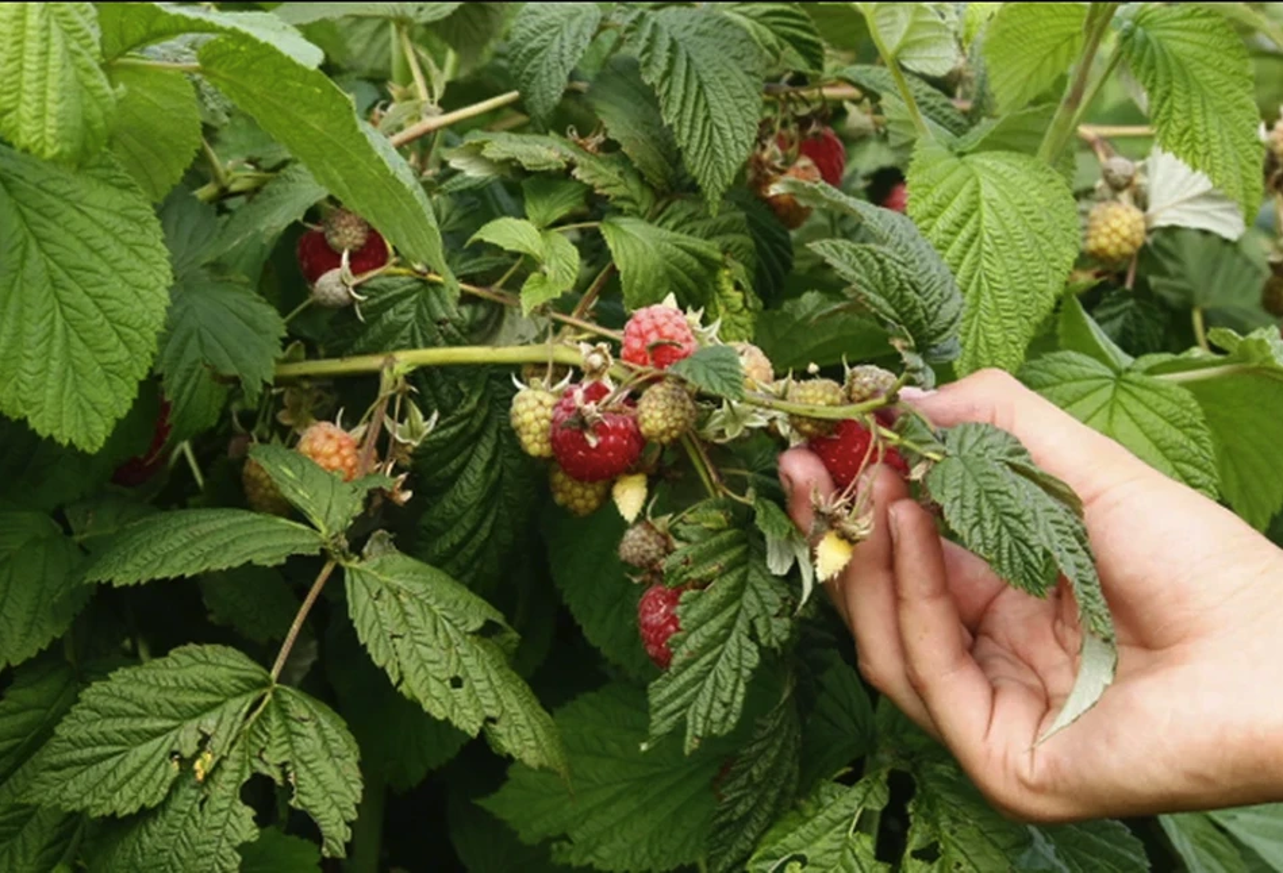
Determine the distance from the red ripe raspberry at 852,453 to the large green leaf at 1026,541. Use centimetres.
approximately 4.7cm

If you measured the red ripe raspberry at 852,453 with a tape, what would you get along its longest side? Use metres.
approximately 0.023m

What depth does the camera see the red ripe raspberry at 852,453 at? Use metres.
approximately 0.513m

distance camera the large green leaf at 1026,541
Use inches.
approximately 19.2in

